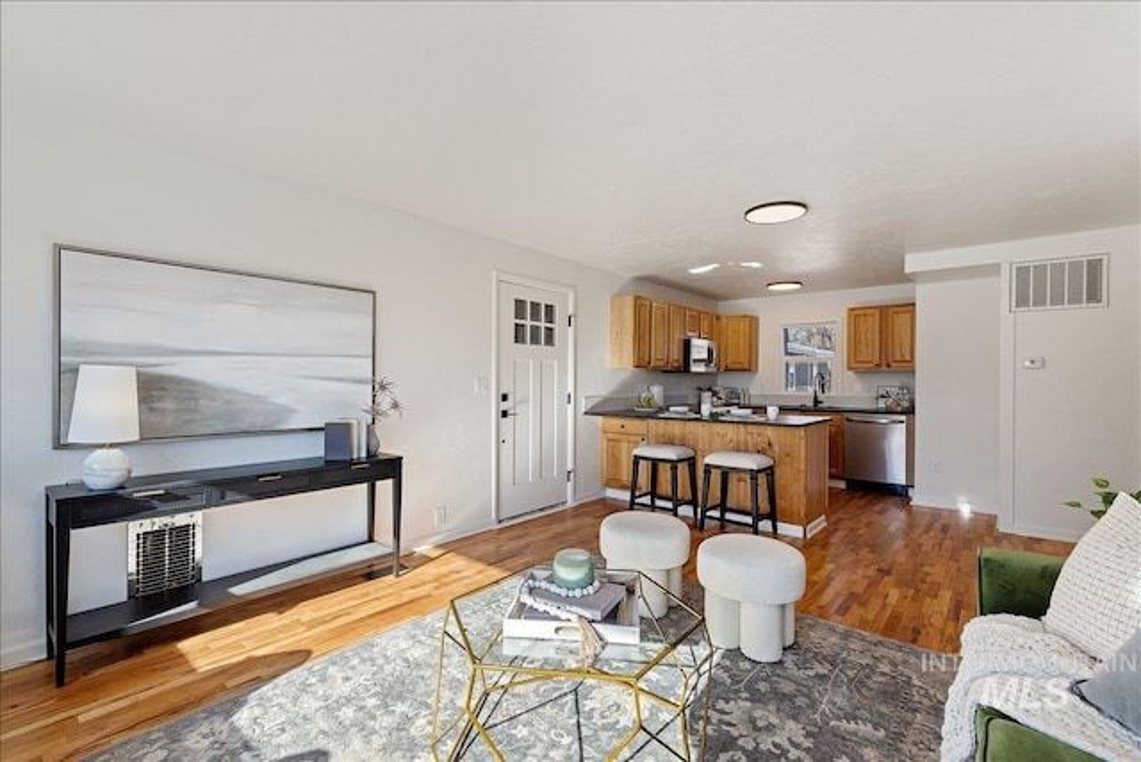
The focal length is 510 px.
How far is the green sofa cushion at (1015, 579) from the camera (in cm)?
185.2
